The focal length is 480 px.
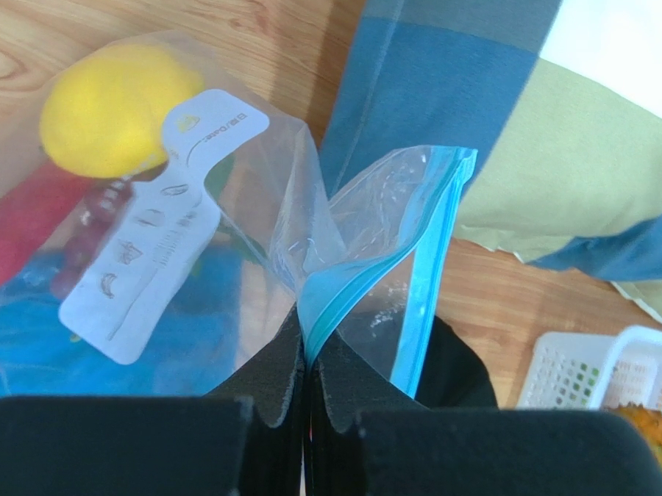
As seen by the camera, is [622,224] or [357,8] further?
[622,224]

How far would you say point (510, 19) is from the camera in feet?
0.897

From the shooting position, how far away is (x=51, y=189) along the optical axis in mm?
264

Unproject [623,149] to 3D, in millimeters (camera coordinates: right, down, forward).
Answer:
(197, -66, 328)

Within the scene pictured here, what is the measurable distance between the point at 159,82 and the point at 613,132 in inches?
11.17

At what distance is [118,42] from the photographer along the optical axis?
0.286 m

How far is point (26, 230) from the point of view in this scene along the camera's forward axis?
25.9 cm

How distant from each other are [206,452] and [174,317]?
1.034 feet

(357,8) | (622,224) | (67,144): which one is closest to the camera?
(67,144)

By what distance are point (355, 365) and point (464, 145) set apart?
9.14 inches

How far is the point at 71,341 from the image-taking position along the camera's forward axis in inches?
11.59

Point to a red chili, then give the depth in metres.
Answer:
(12,229), 0.257 metres

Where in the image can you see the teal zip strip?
(420,269)

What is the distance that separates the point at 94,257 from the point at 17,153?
7.5 cm

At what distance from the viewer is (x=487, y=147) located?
299mm

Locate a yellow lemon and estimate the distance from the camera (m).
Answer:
[117,108], 0.250 m

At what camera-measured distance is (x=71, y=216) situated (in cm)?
26.6

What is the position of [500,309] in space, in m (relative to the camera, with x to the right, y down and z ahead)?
(0.179, 0.066, 0.513)

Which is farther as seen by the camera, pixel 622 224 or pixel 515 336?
pixel 515 336

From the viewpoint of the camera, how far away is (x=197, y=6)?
1.035ft
